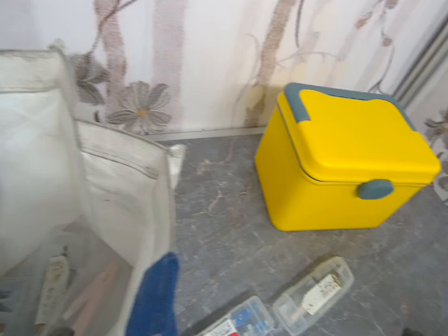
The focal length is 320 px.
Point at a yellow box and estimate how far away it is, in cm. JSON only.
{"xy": [346, 161], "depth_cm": 38.1}
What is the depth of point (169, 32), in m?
0.441
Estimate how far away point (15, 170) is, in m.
0.278
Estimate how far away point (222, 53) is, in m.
0.500
